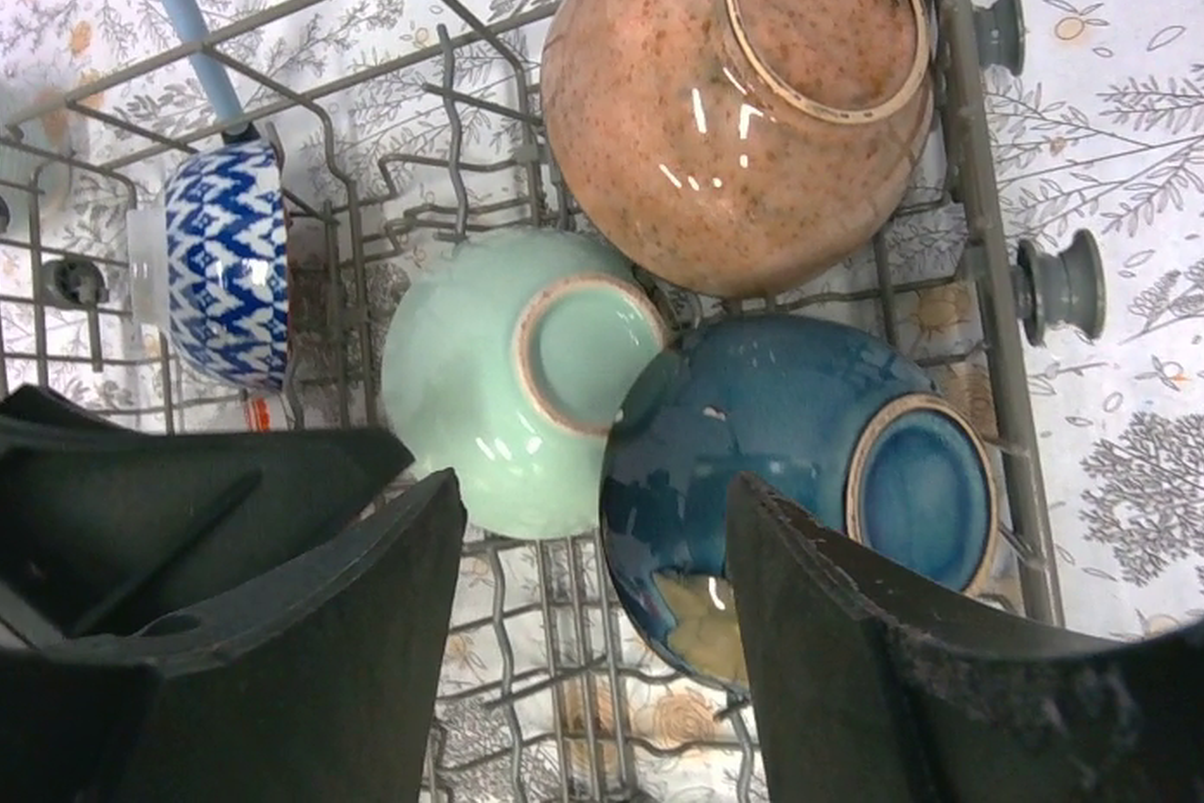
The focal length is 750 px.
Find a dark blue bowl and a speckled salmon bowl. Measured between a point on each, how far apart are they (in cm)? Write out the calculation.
Dark blue bowl: pixel (772, 457), depth ≈ 18.8 cm
Speckled salmon bowl: pixel (720, 128), depth ≈ 19.9 cm
Difference across the image ≈ 8.7 cm
Depth difference = 19.9 - 18.8 = 1.1 cm
Distance = sqrt(difference across the image^2 + depth difference^2) = sqrt(8.7^2 + 1.1^2) = 8.8 cm
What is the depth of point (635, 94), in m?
0.203
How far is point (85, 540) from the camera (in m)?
0.164
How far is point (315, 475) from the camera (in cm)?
18.1
